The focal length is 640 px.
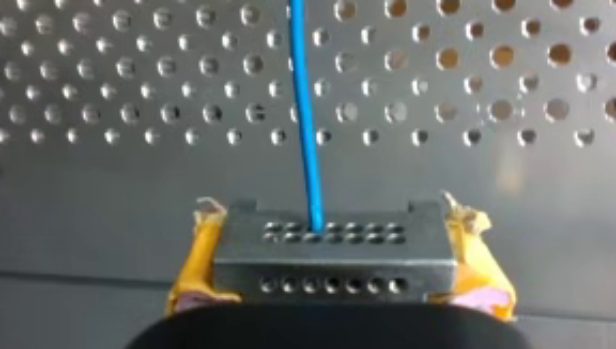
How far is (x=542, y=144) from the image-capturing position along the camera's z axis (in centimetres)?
24.0

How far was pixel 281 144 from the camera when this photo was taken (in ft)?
0.896

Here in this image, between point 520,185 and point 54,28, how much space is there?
21.6 cm

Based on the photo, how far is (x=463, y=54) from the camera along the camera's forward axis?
0.245 m

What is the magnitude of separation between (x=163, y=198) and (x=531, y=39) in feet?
0.561

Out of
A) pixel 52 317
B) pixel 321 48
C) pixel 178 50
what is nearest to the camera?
pixel 321 48

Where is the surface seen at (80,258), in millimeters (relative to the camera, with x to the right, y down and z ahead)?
(-110, 41, 315)

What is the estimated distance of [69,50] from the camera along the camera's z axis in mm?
302

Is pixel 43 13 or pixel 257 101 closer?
pixel 257 101

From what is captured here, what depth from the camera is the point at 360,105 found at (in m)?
0.260

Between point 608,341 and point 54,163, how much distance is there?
256 millimetres

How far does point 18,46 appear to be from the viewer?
306 millimetres

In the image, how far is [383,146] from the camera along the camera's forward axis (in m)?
0.259

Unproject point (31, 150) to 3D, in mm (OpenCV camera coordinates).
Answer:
(-132, -11, 314)

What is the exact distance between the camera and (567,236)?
24.2cm

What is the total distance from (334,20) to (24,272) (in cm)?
20.1

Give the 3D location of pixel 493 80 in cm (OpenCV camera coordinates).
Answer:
(7.0, -3.6, 24.2)

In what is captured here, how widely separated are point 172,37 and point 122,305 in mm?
129

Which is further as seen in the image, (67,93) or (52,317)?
(52,317)

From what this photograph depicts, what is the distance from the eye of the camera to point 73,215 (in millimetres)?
312

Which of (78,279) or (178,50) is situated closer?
(178,50)

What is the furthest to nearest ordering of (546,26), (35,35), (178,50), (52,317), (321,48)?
(52,317)
(35,35)
(178,50)
(321,48)
(546,26)
